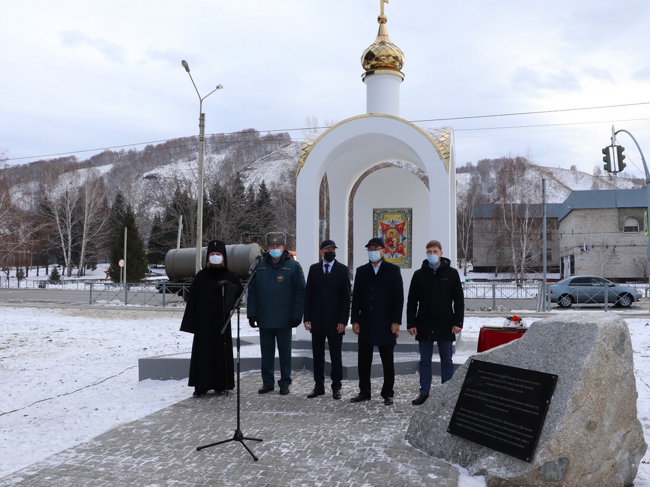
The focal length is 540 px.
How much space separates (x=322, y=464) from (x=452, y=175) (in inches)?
285

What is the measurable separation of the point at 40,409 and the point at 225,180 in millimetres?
41050

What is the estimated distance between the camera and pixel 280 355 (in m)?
6.52

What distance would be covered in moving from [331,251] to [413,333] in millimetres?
1358

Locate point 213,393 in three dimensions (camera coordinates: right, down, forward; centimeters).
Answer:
(-136, 183, 665)

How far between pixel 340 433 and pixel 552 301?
18.0 metres

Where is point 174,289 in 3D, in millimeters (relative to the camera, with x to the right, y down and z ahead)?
(-7084, 2185, 25749)

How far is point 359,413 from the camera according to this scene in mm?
5553

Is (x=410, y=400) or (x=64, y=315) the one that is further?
(x=64, y=315)

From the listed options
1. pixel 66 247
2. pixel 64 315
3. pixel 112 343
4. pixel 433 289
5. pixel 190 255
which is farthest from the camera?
pixel 66 247

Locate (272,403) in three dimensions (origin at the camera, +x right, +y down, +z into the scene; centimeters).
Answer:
(-57, 176, 599)

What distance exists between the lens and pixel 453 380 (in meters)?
4.58

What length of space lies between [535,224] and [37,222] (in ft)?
151

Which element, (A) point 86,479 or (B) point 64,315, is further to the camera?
(B) point 64,315

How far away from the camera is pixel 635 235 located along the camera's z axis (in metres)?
40.8

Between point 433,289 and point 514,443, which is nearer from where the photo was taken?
point 514,443

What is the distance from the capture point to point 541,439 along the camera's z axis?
12.3ft

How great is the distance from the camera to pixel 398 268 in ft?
20.3

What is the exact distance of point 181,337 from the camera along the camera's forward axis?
40.9 feet

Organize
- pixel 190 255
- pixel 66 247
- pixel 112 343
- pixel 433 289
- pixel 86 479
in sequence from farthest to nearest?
pixel 66 247 → pixel 190 255 → pixel 112 343 → pixel 433 289 → pixel 86 479

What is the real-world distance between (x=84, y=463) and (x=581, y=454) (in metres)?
3.62

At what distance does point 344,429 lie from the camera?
4982 millimetres

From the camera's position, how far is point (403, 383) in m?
7.05
